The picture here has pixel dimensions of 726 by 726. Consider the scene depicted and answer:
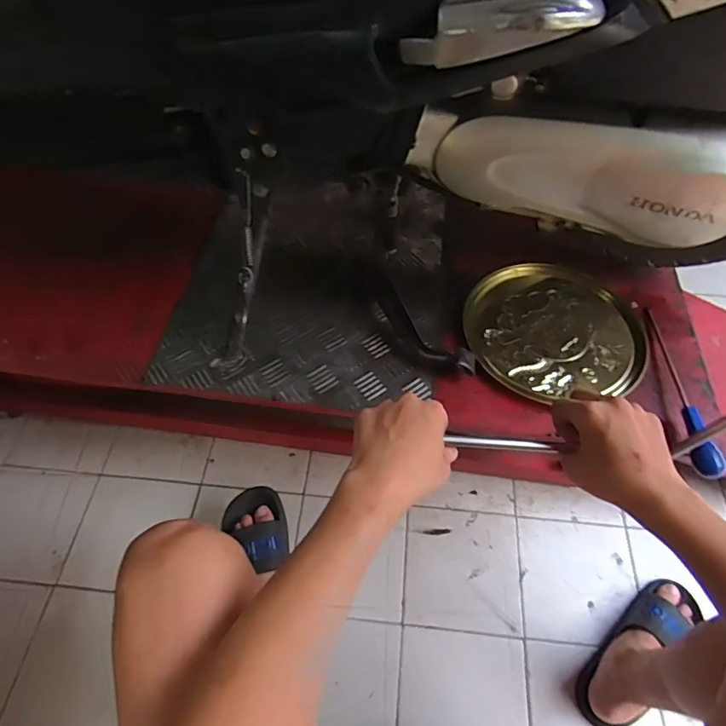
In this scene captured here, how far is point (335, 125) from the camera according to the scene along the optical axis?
48.2 centimetres

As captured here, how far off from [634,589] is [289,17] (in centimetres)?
96.0

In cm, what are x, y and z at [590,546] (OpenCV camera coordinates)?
(40.9, 32.9, 87.2)

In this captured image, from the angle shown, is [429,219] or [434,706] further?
[429,219]

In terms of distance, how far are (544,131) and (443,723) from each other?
815 mm

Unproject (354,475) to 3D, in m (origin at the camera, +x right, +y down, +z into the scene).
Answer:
(-0.007, 0.084, 0.362)

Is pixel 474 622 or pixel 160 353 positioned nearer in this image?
pixel 160 353

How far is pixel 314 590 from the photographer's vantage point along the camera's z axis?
0.306 metres

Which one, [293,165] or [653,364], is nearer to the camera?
[293,165]

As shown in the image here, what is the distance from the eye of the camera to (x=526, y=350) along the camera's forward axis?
0.712m

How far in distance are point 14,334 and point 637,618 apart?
1046 mm

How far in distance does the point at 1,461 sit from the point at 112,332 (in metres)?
0.473

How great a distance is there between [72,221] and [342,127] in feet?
1.934

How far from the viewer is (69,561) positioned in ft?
2.838

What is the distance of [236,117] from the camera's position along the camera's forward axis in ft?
1.588

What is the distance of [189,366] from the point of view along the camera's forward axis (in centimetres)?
69.3

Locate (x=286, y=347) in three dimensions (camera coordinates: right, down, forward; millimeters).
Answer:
(-111, -23, 710)

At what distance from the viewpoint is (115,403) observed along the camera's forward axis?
1014 mm

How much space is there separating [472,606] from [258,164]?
29.55 inches

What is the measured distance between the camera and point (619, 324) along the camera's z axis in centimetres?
74.4

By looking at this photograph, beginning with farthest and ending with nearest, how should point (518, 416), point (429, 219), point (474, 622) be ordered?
1. point (429, 219)
2. point (474, 622)
3. point (518, 416)

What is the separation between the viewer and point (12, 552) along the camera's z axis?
0.871 metres

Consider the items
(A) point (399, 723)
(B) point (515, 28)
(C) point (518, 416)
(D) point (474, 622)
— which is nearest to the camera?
(B) point (515, 28)
